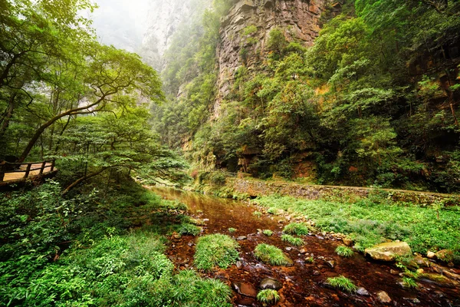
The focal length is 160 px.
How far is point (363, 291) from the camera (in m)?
4.082
